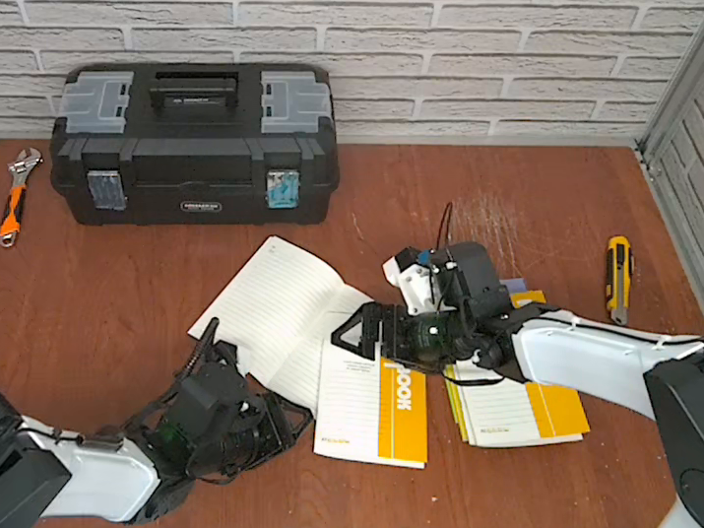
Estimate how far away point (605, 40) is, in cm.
112.1
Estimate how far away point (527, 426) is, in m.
0.883
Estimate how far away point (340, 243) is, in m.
1.098
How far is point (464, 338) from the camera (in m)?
0.741
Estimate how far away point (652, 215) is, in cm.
114.3
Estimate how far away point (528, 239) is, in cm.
110.1
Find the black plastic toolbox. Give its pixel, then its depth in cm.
(133, 143), 98.0 cm
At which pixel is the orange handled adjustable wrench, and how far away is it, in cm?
(12, 216), 110.8 cm
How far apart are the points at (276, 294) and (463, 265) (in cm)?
32.8
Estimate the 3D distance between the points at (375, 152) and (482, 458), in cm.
53.5
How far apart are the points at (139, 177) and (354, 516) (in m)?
0.526
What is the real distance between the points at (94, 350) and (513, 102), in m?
0.792
